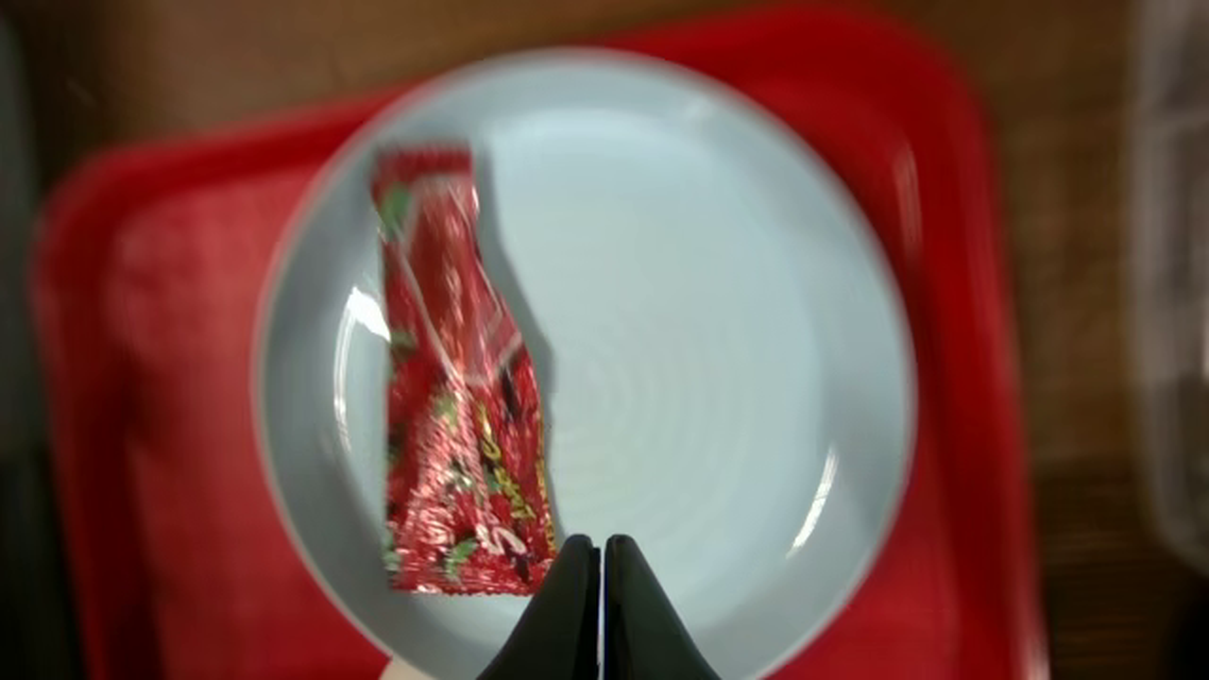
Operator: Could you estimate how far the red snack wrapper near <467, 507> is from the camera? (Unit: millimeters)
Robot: Roughly 186 millimeters.
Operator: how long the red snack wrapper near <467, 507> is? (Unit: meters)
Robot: Roughly 0.135 meters.
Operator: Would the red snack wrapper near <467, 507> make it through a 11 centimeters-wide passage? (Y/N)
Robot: Y.
